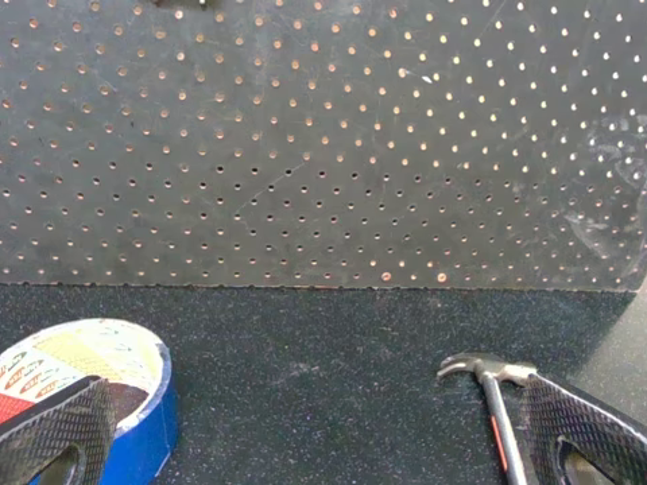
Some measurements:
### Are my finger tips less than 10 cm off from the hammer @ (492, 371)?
nope

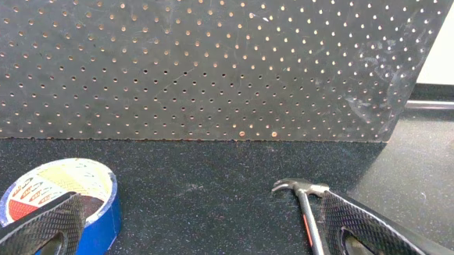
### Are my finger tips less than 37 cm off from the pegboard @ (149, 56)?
yep

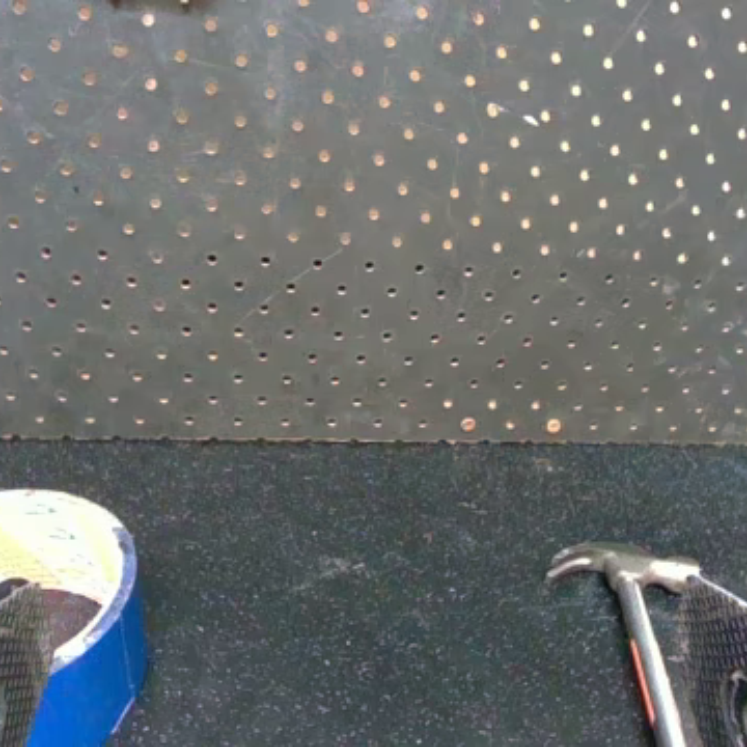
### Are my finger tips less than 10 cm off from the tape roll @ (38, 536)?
nope

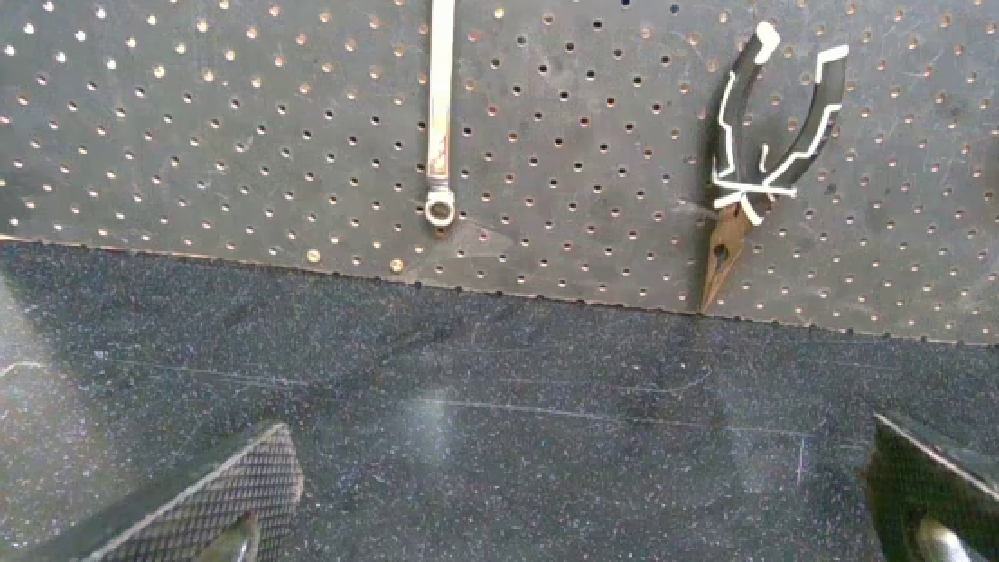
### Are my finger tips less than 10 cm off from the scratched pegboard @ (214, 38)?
nope

